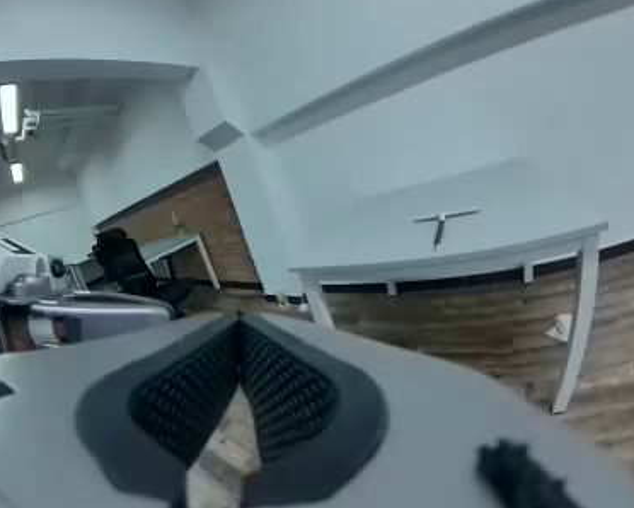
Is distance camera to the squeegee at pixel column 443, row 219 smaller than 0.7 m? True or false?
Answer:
False
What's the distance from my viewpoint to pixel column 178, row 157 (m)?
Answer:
2.25
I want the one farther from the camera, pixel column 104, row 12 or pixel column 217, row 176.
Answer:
pixel column 217, row 176
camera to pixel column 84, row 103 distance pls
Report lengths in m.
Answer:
2.19
